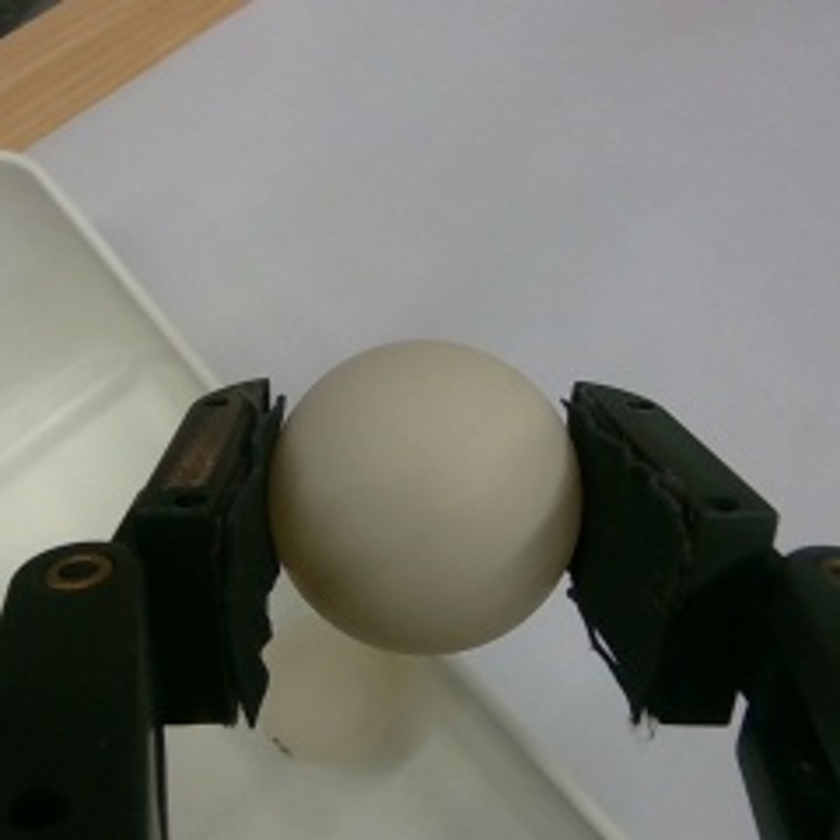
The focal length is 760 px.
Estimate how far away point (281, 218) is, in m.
0.309
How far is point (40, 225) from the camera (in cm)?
22.3
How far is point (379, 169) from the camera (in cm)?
31.5
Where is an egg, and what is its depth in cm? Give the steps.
Location: (425, 481)
Opposite edges: (271, 497), (579, 497)
Apparent span = 579 - 271 = 308 px
Physical span ≈ 3.8 cm
Depth = focal length · physical span / apparent span = 760 · 3.8 / 308 = 9.4 cm
